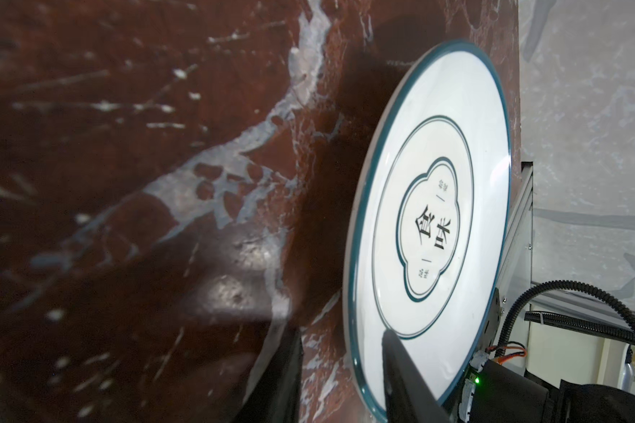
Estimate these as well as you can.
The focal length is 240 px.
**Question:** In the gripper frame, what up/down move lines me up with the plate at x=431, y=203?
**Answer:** up 20 millimeters

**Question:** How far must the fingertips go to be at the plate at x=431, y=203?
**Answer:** 97 millimeters

